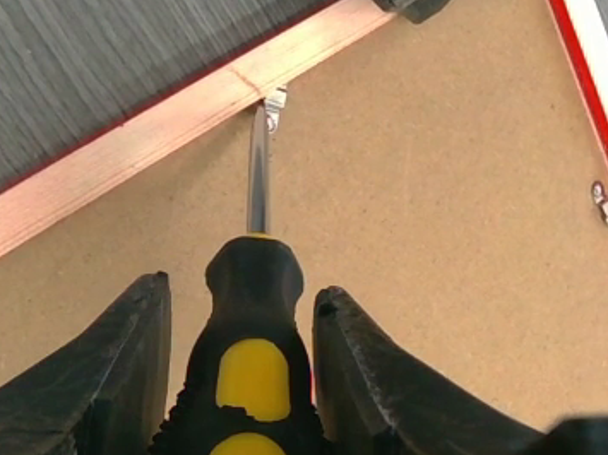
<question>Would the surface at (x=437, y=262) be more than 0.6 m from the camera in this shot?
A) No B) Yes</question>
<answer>A)</answer>
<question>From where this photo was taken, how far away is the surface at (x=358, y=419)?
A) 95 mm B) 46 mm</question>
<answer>A)</answer>
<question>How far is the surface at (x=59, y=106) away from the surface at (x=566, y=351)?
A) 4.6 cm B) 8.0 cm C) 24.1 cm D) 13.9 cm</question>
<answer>C)</answer>
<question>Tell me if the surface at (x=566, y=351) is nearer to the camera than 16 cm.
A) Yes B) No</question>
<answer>B)</answer>
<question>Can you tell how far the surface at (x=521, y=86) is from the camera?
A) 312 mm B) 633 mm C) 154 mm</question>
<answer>A)</answer>
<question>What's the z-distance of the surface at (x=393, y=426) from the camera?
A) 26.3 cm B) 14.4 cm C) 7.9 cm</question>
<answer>C)</answer>
